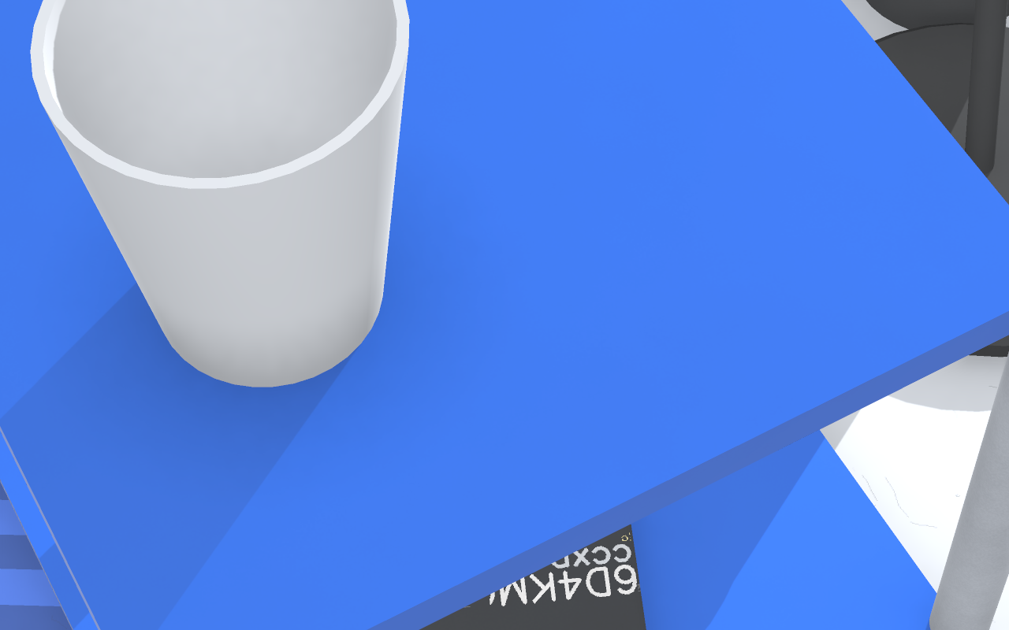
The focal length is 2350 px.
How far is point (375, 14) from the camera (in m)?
0.584
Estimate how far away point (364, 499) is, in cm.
61.8
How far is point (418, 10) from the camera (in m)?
0.708
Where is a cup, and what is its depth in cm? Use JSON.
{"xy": [229, 110], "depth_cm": 63.8}
